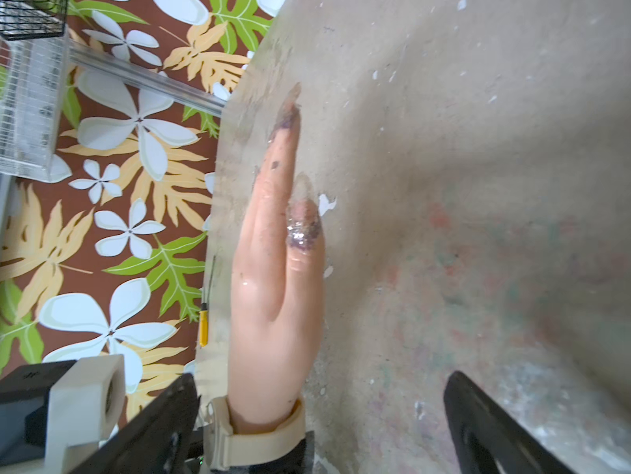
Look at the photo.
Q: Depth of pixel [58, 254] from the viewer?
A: 60.4 cm.
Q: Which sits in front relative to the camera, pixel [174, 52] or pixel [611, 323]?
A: Pixel [611, 323].
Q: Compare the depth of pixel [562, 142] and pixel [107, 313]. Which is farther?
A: Pixel [107, 313].
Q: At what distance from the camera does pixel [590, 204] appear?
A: 10.3 cm.
